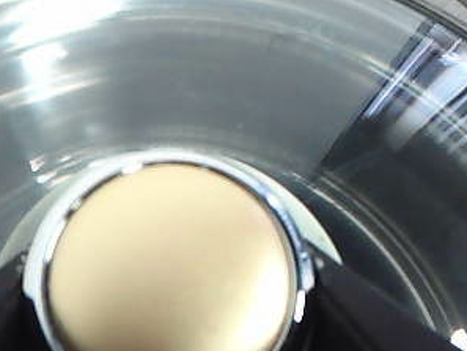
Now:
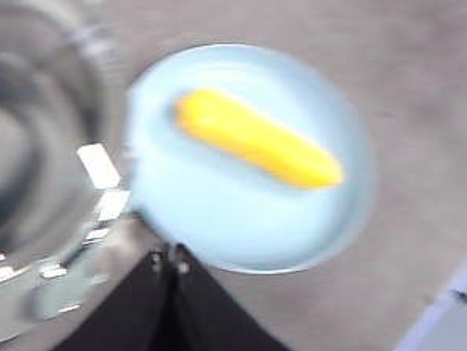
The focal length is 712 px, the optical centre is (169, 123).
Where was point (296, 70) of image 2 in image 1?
out of view
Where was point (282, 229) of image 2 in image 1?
out of view
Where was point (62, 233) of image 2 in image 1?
out of view
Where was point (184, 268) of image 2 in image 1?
on the gripper
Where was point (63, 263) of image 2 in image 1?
out of view
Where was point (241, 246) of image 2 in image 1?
out of view
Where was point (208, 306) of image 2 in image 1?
on the gripper
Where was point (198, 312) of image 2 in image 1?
on the gripper
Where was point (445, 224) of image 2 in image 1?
out of view
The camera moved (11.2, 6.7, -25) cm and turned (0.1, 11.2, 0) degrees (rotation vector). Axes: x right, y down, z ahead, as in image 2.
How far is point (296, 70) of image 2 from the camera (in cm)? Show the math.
Same point in image 1: out of view, so can't triangulate
Estimated depth ≈ 60.2 cm
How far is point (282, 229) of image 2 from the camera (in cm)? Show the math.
Same point in image 1: out of view, so can't triangulate
Estimated depth ≈ 54.7 cm
